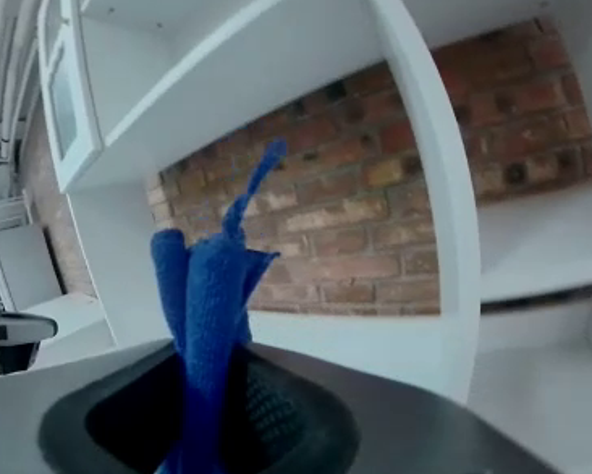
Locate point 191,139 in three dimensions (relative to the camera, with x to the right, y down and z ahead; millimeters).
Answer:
(-195, -192, 421)

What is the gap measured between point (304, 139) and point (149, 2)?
43.7 cm

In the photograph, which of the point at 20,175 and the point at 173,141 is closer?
the point at 173,141

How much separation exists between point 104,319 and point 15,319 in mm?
1073

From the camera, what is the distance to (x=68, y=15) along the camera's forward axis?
0.713ft

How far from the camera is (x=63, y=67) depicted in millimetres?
295

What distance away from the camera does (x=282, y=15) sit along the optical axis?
6.58 inches

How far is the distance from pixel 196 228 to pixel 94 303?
119.1 cm

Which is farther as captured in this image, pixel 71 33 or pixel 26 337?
pixel 71 33

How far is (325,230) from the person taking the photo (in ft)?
1.720

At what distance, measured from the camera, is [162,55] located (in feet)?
1.341

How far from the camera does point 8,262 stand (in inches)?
44.14

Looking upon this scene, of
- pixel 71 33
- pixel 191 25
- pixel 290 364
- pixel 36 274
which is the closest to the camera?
pixel 290 364

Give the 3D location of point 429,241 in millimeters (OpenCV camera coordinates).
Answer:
(243, 11, 453)

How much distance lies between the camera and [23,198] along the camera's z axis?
163.8 cm

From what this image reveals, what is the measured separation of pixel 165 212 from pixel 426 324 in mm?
744

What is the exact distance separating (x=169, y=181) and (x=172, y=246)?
0.689 m

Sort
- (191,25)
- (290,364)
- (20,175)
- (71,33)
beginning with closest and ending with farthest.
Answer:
(290,364) < (71,33) < (191,25) < (20,175)

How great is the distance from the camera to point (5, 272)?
3.571 ft

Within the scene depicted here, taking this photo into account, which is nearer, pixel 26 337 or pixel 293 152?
pixel 26 337

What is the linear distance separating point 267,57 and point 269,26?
54 millimetres

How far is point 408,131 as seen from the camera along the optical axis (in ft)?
1.346

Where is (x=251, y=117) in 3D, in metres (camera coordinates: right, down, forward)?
(-0.072, -0.222, 0.418)
